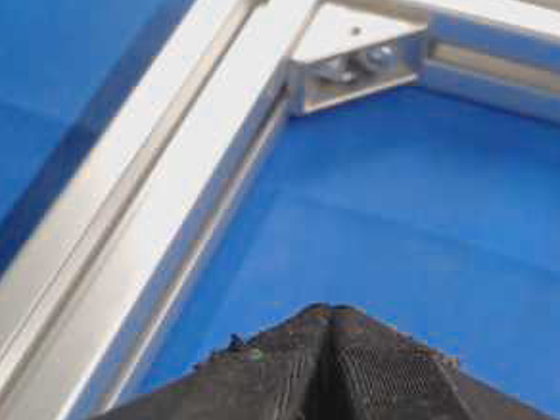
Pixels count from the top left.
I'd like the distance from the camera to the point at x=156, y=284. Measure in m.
Roughly 0.267 metres
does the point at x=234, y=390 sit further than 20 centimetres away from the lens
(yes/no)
No
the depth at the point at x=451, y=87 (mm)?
Roughly 346 millimetres
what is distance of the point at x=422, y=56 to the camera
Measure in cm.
Roughly 34.2 centimetres
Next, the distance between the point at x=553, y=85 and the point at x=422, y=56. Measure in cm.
Roughly 3.7 centimetres
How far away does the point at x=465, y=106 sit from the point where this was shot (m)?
Roughly 0.346 metres
